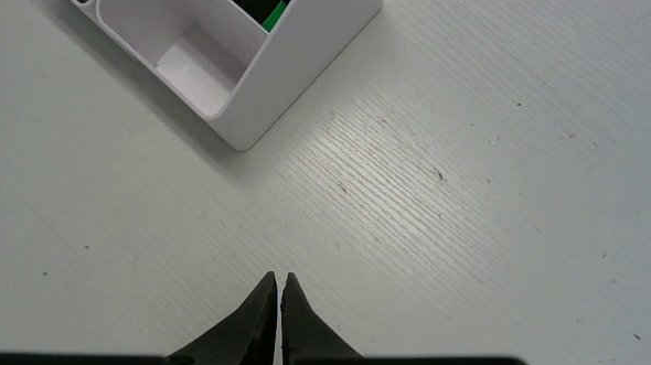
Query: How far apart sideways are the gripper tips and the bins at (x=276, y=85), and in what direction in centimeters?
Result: 0.7 centimeters to the left
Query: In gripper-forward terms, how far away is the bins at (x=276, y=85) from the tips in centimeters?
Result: approx. 13.4 centimeters
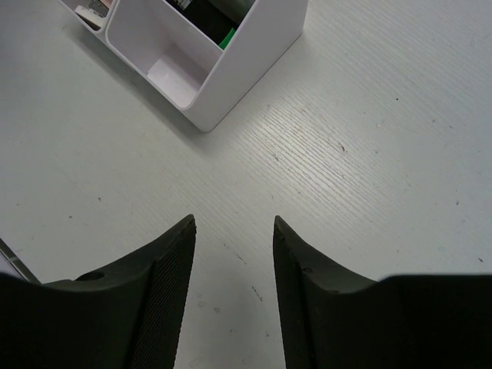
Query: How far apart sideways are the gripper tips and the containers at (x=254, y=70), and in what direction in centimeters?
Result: 1.2 centimeters to the right
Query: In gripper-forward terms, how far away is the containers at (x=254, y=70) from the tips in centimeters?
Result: approx. 16.3 centimeters
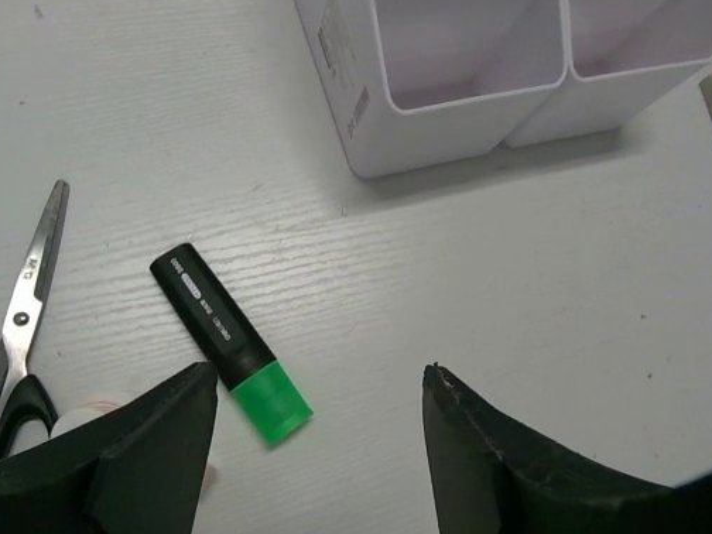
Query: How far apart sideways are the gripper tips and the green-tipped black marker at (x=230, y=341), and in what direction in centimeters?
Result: 4.5 centimeters to the left
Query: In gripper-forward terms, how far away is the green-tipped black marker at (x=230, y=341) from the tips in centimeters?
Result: approx. 7.4 centimeters
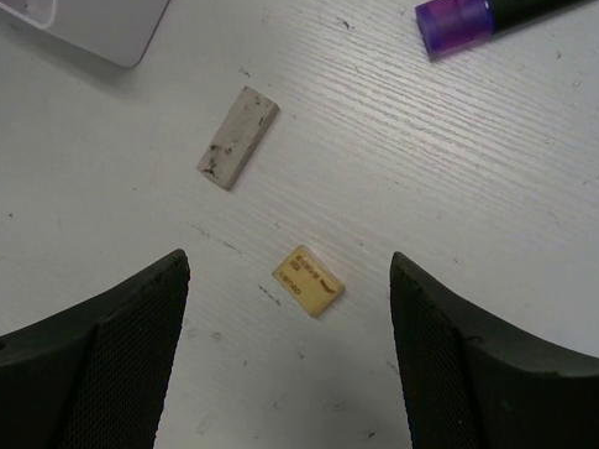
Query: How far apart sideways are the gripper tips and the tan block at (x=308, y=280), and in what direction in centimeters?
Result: 0.6 centimeters to the right
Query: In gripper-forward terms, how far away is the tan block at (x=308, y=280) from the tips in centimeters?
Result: approx. 5.0 centimeters
